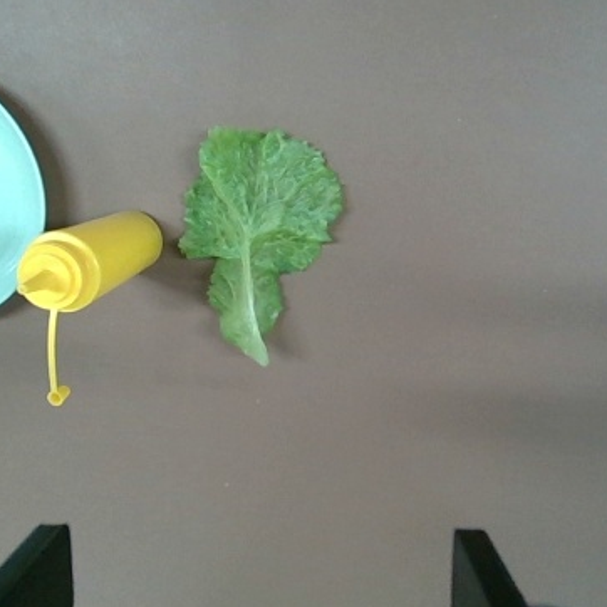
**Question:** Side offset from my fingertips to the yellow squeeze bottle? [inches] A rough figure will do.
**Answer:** 5 in left

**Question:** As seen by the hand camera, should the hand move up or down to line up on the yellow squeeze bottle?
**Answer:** Up

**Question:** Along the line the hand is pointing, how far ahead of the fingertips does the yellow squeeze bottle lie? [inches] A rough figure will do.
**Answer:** 8 in

